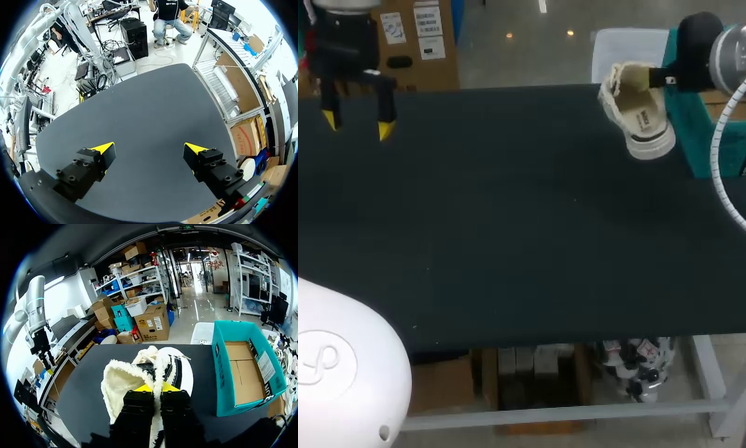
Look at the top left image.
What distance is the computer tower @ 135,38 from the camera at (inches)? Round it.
40

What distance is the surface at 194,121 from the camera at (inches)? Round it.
13

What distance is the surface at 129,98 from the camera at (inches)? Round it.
14

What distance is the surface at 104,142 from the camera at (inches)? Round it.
13

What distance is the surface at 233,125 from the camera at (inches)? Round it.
40

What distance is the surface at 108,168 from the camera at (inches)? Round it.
11

